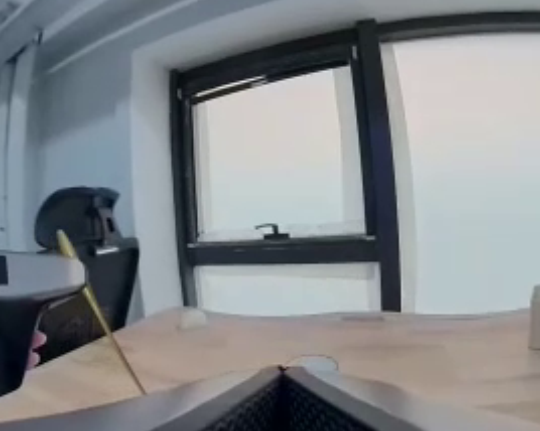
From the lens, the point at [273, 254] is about 119.4cm away.
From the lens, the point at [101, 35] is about 119.4cm away.
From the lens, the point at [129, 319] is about 107.9cm away.
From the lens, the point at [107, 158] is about 115.0cm away.
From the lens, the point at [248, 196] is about 128.7cm away.
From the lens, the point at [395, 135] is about 105.5cm away.
